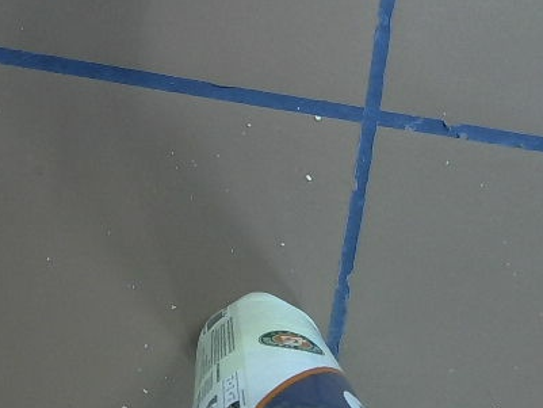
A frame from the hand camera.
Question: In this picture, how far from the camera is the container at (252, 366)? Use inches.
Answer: approximately 9.7 inches

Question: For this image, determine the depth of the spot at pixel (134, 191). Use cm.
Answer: approximately 38.3 centimeters

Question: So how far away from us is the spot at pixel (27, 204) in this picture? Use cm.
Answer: approximately 37.8 centimeters

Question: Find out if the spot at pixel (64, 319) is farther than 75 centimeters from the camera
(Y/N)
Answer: N

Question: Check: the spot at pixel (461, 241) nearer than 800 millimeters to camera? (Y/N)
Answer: Y

